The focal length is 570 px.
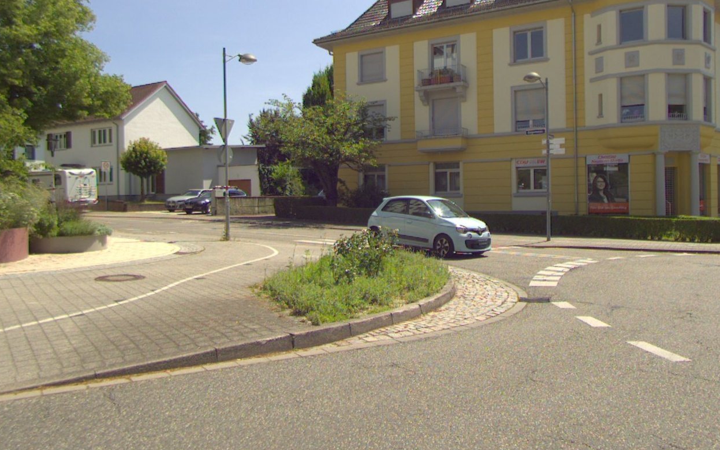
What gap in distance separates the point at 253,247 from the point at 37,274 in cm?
575

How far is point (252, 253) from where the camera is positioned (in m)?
12.4

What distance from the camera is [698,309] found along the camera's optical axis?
773cm

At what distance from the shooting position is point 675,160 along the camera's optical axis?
2666 cm

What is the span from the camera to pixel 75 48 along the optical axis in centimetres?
2545

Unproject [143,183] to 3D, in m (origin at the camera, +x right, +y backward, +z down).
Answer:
(-17.13, -44.73, -3.19)

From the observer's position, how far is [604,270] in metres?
11.8

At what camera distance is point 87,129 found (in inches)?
1824

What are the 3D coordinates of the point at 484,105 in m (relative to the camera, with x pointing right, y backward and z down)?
(6.58, -29.96, -6.12)

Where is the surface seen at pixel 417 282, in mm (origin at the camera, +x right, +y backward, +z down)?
(858, -8505, 818)

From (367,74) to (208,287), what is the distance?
89.8 feet

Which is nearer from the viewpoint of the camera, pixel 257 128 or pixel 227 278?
pixel 227 278

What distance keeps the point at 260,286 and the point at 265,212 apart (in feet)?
85.4

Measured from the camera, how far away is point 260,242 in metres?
15.6

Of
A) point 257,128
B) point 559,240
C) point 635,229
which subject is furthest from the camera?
point 257,128

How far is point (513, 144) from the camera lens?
29.4 m

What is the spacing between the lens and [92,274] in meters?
9.14

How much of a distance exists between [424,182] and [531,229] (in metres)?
9.93

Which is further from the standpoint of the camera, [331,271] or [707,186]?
[707,186]

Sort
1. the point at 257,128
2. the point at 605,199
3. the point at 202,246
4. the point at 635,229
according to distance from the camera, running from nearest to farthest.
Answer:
the point at 202,246 → the point at 635,229 → the point at 605,199 → the point at 257,128

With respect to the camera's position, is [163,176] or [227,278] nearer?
[227,278]

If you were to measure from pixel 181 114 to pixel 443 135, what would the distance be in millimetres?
28603

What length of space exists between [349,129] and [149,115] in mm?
22642
